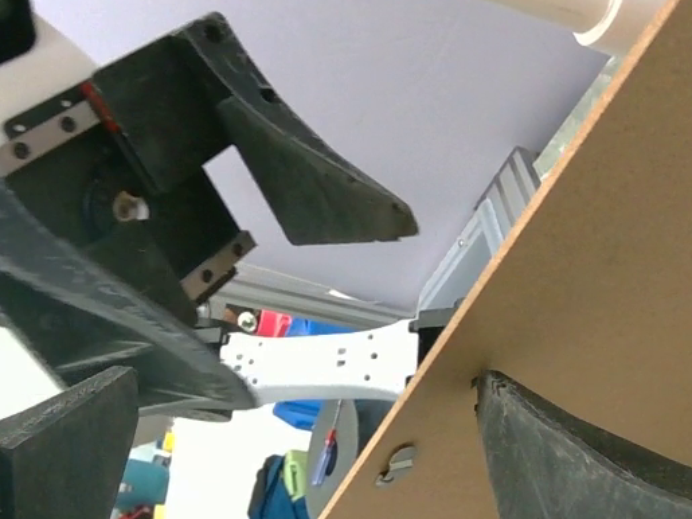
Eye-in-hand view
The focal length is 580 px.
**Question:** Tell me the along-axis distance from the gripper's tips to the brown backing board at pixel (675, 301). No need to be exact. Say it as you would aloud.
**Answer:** two centimetres

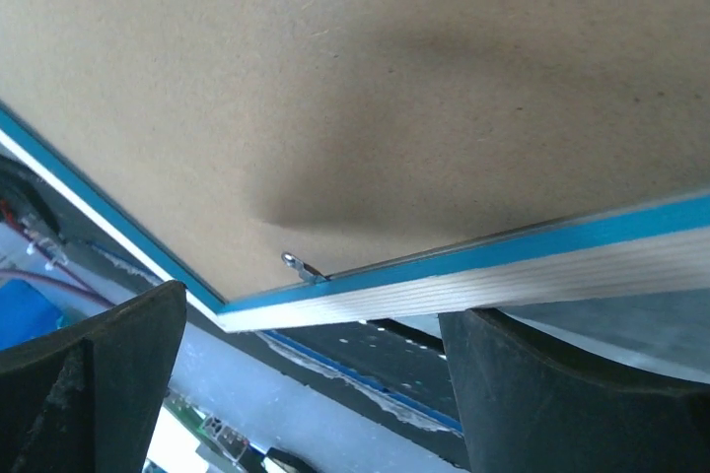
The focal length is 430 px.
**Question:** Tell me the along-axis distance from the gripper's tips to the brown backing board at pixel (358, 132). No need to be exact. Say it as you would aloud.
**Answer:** one centimetre

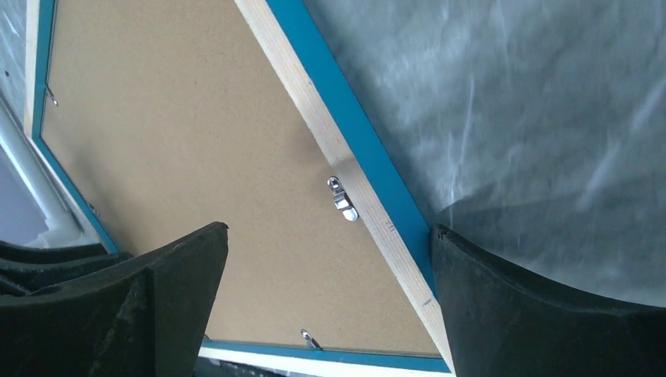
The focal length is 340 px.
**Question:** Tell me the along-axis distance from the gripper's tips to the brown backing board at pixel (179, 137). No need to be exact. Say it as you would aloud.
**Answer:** nine centimetres

